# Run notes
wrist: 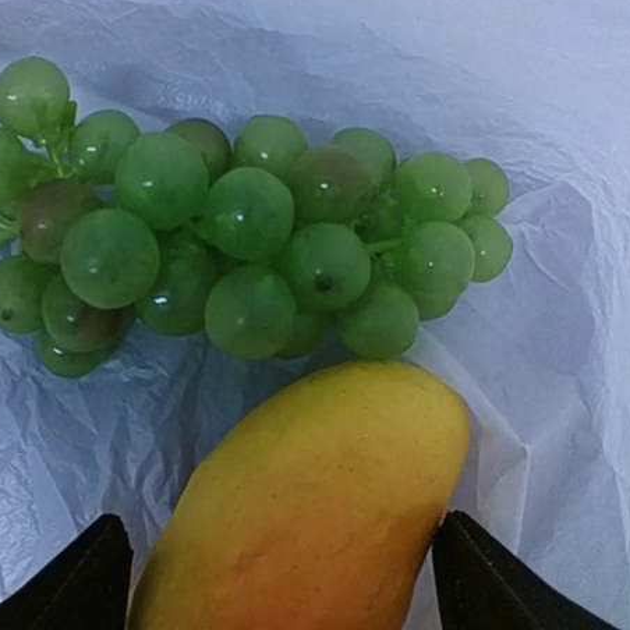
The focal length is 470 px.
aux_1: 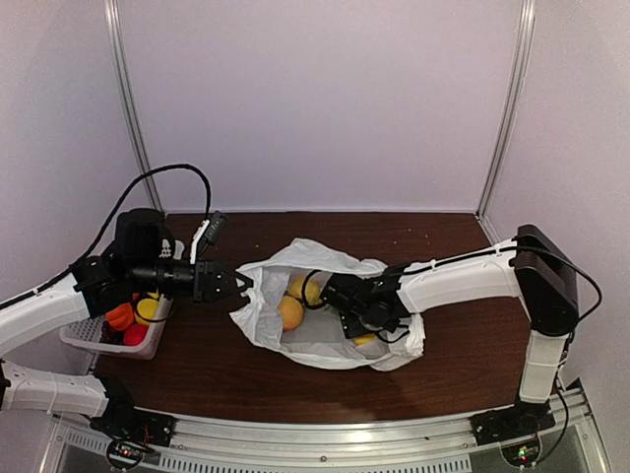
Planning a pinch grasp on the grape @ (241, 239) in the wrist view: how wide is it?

0.7 inches

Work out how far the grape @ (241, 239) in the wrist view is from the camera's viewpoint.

3.5 inches

